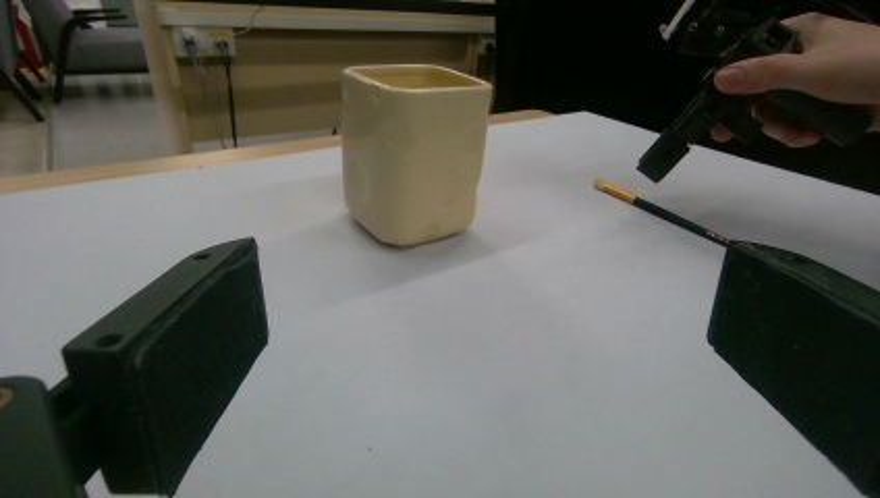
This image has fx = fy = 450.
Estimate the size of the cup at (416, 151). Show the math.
Physical size ≈ 13.7 cm
Edge pixels: (416, 65), (416, 243)
Size in the image = 243 - 65 = 178 px
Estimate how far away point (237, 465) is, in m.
0.17
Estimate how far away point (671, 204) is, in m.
0.44
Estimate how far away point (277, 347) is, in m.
0.23
